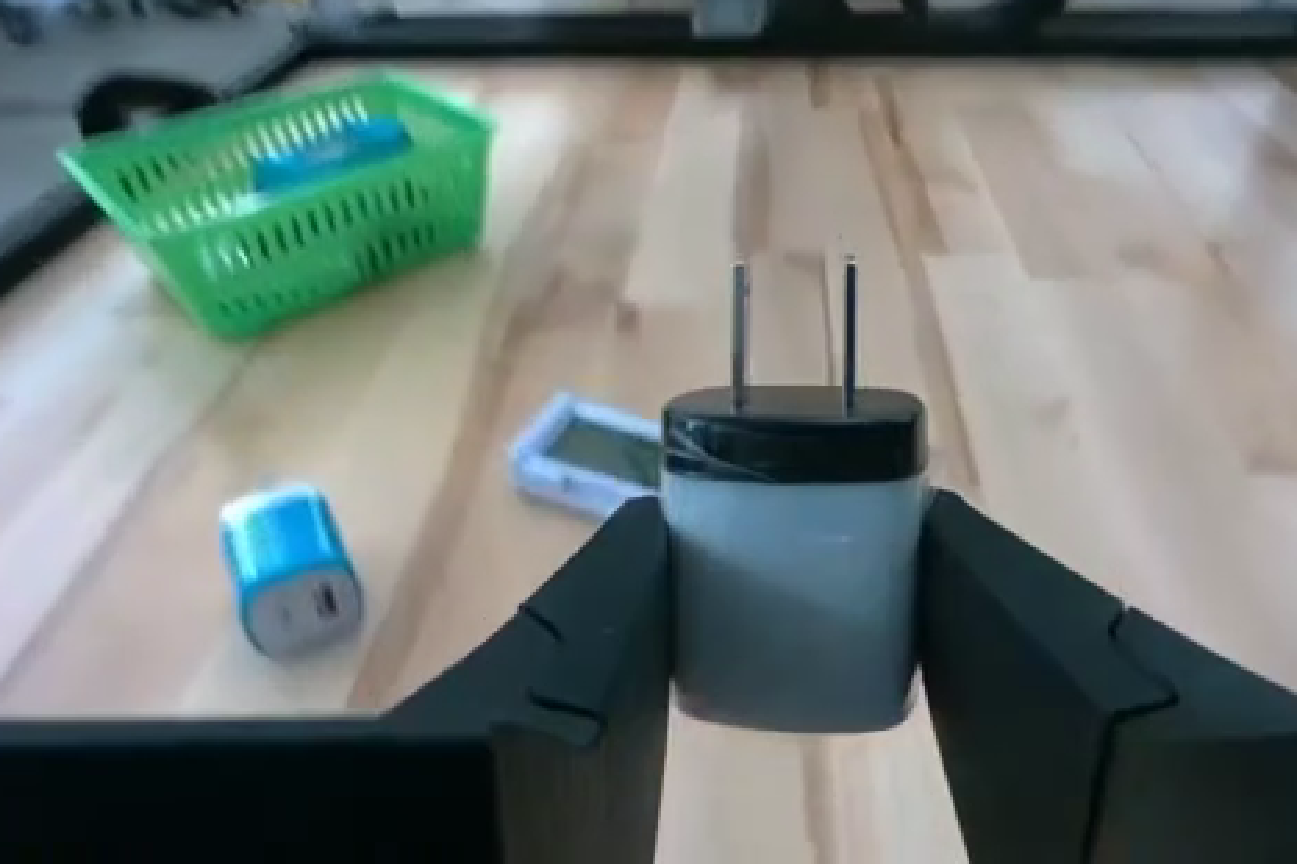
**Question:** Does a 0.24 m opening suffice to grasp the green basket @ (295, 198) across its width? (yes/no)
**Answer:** yes

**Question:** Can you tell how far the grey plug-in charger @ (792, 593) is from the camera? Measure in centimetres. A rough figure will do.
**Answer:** It's roughly 9 cm from the lens.

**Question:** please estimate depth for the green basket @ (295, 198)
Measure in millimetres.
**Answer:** 347 mm, roughly.

